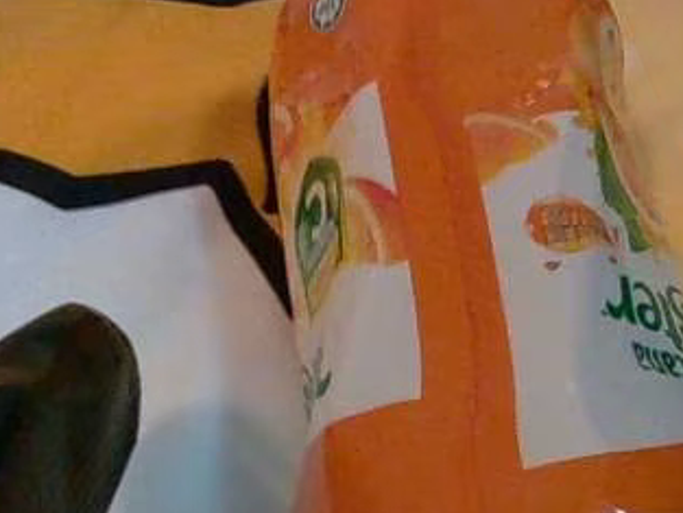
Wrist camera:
Prompt: How far are pixel (x=79, y=247) and pixel (x=332, y=284) from each other (inches)? Leave out the unit.
Response: 2.2

Prompt: Quick sanity check: pixel (x=332, y=284) more than 2 inches out from the camera? (Y/N)
Response: Y.

Prompt: From the camera, how far is pixel (x=356, y=311) (inches)? Leave out the unit.
Response: 3.9

Prompt: So is pixel (x=79, y=247) further from the camera than 3.5 inches, would you say? (Y/N)
Response: Y.

Prompt: Taking pixel (x=29, y=407) as the closer one, how much farther is pixel (x=570, y=169) (inches)? Leave out the unit.
Response: 1.2

Prompt: What's the depth to pixel (x=474, y=182) (inches)? Leave out the unit.
Response: 4.0

